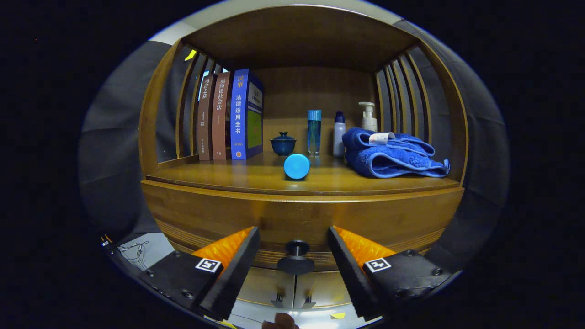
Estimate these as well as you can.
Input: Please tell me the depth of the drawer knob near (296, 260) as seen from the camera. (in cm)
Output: 10.9 cm
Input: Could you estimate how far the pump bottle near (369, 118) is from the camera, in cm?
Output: 36.0 cm
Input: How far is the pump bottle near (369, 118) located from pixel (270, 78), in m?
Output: 0.362 m
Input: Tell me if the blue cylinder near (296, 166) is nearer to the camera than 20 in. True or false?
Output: True
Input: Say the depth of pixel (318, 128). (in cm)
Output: 37.5 cm
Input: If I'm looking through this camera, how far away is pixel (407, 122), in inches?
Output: 11.0 in
